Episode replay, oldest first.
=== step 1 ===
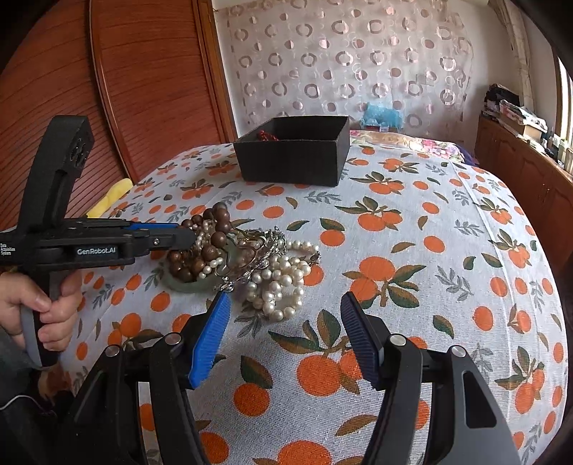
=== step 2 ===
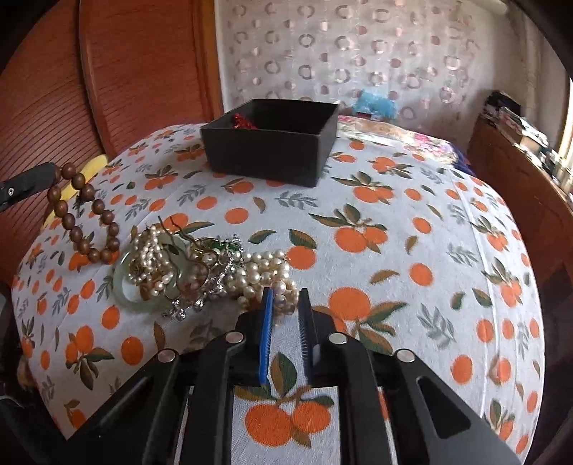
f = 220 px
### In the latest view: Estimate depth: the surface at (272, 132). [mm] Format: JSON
{"value_mm": 180}

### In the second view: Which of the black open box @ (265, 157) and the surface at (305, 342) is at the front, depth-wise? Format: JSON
{"value": "surface at (305, 342)"}

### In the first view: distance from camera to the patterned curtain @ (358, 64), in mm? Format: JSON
{"value_mm": 1385}

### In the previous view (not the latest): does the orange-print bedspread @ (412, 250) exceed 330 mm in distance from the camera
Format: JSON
{"value": false}

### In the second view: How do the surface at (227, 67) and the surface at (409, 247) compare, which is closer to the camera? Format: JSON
{"value": "surface at (409, 247)"}

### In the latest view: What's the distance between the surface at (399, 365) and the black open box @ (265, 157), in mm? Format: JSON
{"value_mm": 199}

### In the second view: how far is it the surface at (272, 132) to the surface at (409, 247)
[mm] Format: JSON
{"value_mm": 154}

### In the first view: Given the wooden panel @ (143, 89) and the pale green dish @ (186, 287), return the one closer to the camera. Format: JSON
{"value": "pale green dish"}

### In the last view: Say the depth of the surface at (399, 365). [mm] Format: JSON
{"value_mm": 61}

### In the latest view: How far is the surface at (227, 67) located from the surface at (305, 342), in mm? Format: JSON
{"value_mm": 2463}

